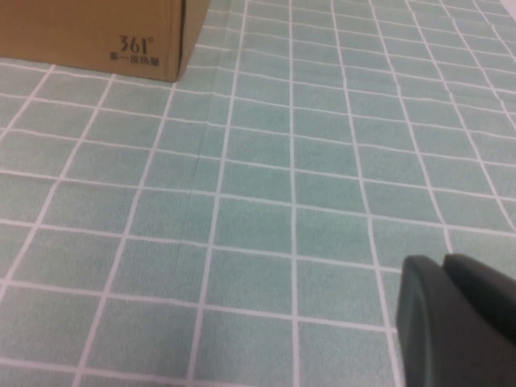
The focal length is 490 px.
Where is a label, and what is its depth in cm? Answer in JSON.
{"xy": [135, 47], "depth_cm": 37.0}
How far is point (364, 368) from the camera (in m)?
0.234
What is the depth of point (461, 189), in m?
0.340
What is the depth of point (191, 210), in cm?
29.3
